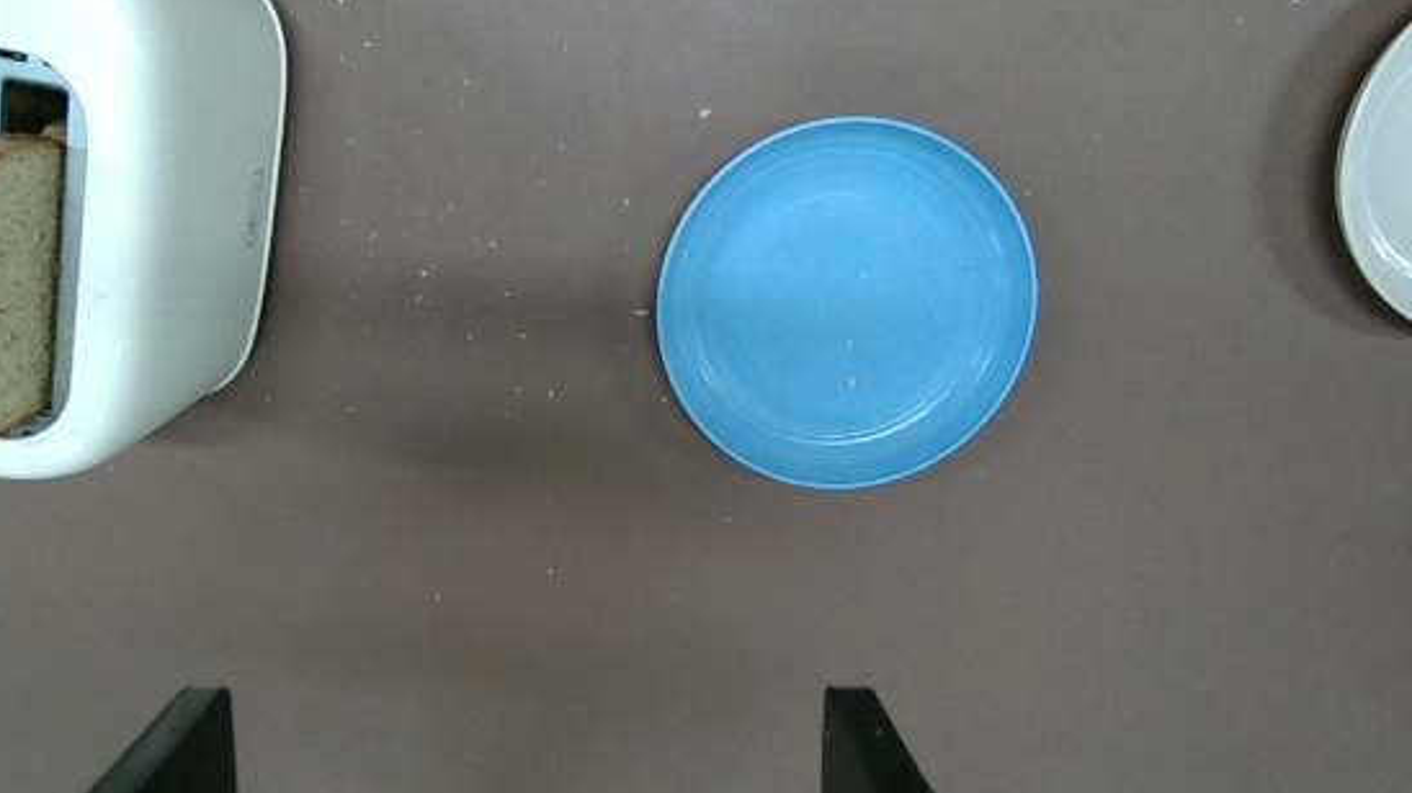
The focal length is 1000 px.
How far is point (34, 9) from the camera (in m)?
0.357
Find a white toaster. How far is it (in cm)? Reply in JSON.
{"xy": [114, 29], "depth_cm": 36.0}
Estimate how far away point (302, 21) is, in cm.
51.1
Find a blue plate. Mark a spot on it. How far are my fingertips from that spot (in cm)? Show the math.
Where the fingertips would meet: at (533, 708), depth: about 16.4 cm
Blue plate: at (849, 294), depth: about 53.7 cm
Ahead = object depth - fingertip depth = 53.7 - 16.4 = 37.3 cm
Right of the fingertips: about 14.6 cm
Down from the fingertips: about -8.2 cm
Total distance = sqrt(ahead^2 + right^2 + down^2) = sqrt(37.3^2 + 14.6^2 + (-8.2)^2) = 40.9 cm
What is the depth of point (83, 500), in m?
0.575
